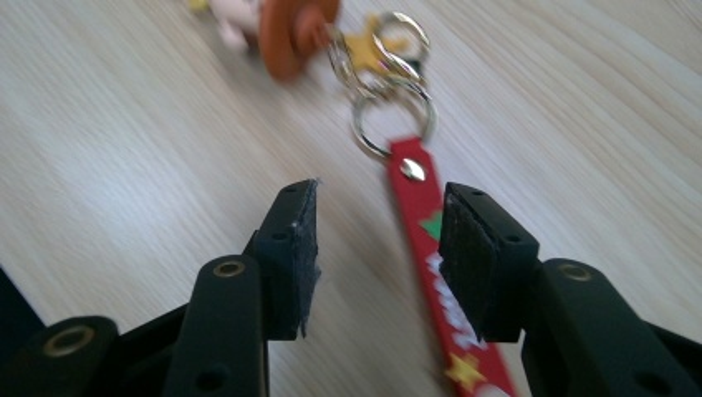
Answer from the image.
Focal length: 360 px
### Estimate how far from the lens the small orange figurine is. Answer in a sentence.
In camera coordinates, the small orange figurine has a depth of 4.8 inches.

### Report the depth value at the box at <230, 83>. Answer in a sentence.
I don't see the box anywhere in the frame.

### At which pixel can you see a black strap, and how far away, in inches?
The camera can't see the black strap from here.

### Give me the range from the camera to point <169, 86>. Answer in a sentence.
From where the picture was taken, point <169, 86> is about 5.4 inches away.

